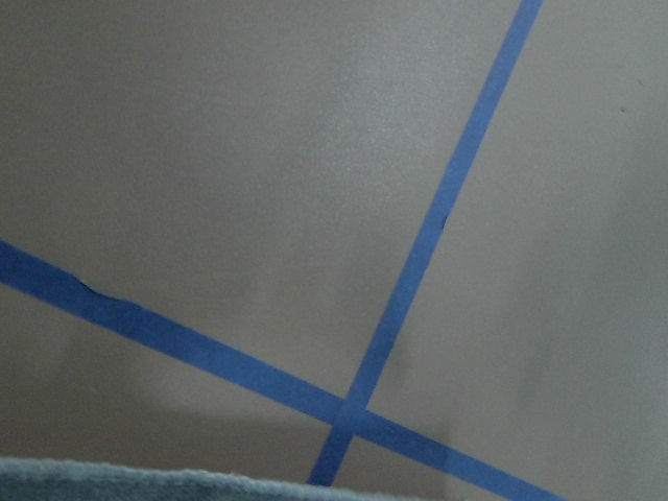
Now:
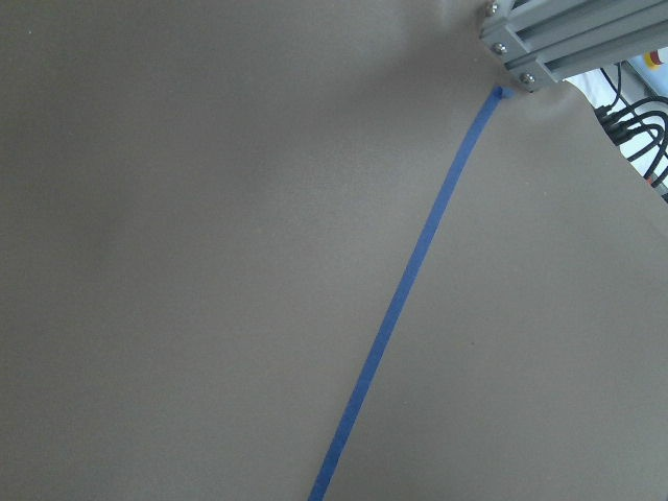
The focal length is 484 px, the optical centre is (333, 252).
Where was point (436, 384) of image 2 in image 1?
[575, 157]
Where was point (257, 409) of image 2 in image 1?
[327, 117]
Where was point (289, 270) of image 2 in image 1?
out of view
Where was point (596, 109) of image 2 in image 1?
out of view
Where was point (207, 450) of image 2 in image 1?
[251, 159]
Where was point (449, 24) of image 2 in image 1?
out of view
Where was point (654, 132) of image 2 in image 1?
out of view
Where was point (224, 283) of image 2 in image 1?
out of view
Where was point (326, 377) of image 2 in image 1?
[427, 98]
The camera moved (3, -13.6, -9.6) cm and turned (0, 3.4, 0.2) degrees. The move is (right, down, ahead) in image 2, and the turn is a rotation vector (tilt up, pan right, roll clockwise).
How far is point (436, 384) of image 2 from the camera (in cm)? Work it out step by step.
Same point in image 1: (575, 157)
Lens distortion: small
With the camera's turn undone = (575, 157) rotated by (0, -3.4, -0.2) degrees = (540, 159)
Parallax in y = 159 − 384 = -225 px
Pixels from centre = 159 − 252 = -93 px
Depth = (focal length × move down − pixels from centre × move ahead) / parallax = (484 × (-13.6) − (-93) × (-9.6)) / (-225) = (-6582.4 − 892.8) / (-225) = -7475.2 / (-225) = 33.2 cm
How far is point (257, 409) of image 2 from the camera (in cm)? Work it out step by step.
Same point in image 1: (327, 117)
Lens distortion: small
With the camera's turn undone = (327, 117) rotated by (0, -3.4, -0.2) degrees = (298, 117)
Parallax in y = 117 − 409 = -292 px
Pixels from centre = 117 − 252 = -135 px
Depth = (focal length × move down − pixels from centre × move ahead) / parallax = (484 × (-13.6) − (-135) × (-9.6)) / (-292) = (-6582.4 − 1296) / (-292) = -7878.4 / (-292) = 27.0 cm
